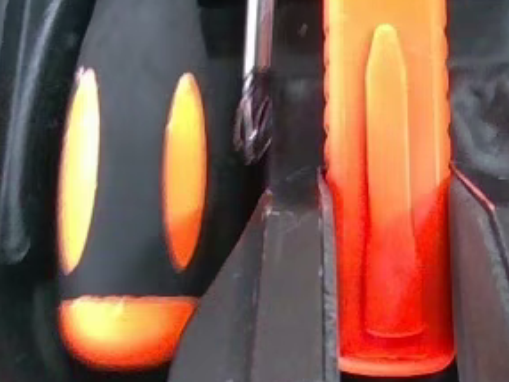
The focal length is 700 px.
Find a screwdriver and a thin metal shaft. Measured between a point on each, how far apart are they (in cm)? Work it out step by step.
Screwdriver: at (387, 0), depth: about 9.5 cm
Thin metal shaft: at (251, 125), depth: about 10.7 cm
Offset across the image: about 2.6 cm
Depth offset = 10.7 - 9.5 = 1.2 cm
Total distance = sqrt(offset across the image^2 + depth offset^2) = sqrt(2.6^2 + 1.2^2) = 2.9 cm
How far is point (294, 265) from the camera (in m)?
0.07
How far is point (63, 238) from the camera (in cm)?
10.3
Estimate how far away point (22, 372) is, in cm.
10.0
